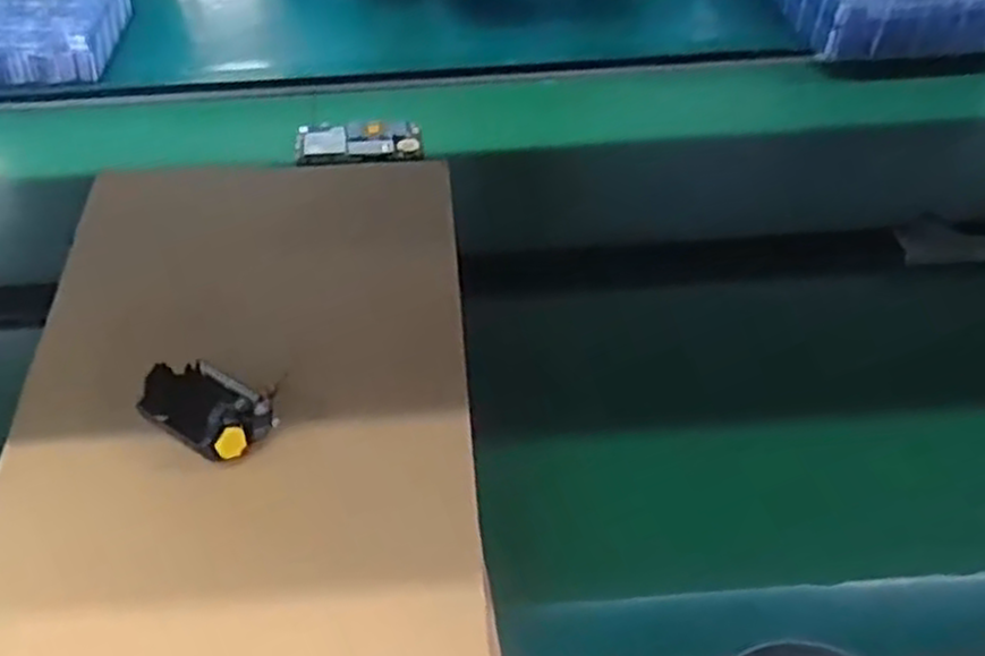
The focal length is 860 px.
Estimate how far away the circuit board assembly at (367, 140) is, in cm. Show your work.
Endpoints: (295, 144), (422, 140)
Physical size ≈ 12.8 cm
Size in the image = √((422 − 295)² + (144 − 140)²) = 127 px
Depth = focal length × physical size ÷ size in the image = 860 × 12.8 ÷ 127 = 86.7 cm
